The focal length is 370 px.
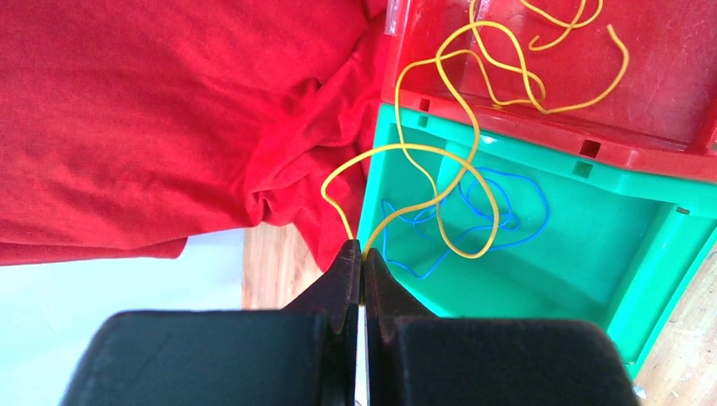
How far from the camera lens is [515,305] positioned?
0.242m

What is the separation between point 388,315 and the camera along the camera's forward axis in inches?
3.11

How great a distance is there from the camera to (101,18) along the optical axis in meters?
0.205

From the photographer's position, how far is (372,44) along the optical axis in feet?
0.957

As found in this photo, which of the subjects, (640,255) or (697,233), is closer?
(697,233)

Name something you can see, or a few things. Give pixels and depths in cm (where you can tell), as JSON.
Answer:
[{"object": "green bin", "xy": [651, 254], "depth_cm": 17.7}, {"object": "red bin", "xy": [541, 127], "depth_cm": 16.9}, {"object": "red shirt", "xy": [169, 110], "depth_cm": 28.7}, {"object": "yellow cable", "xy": [473, 144]}, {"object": "blue cable", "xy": [548, 206]}]

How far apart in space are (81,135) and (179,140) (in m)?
0.069

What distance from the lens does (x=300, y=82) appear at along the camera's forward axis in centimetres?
30.9

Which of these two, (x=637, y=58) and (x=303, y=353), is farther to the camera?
(x=637, y=58)

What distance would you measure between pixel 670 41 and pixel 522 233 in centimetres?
13.6

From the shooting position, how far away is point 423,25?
0.714 ft

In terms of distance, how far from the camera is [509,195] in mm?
264

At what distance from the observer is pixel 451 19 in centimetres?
23.4

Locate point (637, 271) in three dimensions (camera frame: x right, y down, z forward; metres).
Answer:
(0.138, 0.033, 0.182)

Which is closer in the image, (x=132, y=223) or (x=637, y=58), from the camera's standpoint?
(x=637, y=58)

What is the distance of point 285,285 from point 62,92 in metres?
0.337

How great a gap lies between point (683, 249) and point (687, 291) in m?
0.054

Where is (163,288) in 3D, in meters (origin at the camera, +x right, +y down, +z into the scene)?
(-0.276, 0.112, 0.497)
